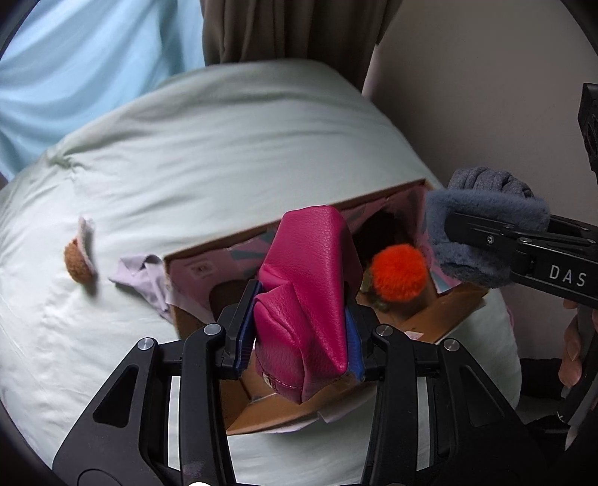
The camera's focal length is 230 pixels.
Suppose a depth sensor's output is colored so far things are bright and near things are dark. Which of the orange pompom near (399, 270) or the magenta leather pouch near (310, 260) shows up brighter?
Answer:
the orange pompom
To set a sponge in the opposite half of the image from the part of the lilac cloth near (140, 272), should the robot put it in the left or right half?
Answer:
right
